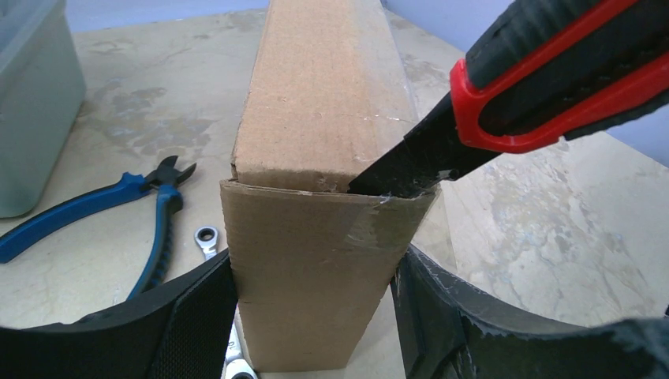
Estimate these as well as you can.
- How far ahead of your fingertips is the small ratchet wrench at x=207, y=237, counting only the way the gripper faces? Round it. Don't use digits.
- Eight centimetres
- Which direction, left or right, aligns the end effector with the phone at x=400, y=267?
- Not in this picture
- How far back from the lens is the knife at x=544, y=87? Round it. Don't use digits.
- Six centimetres
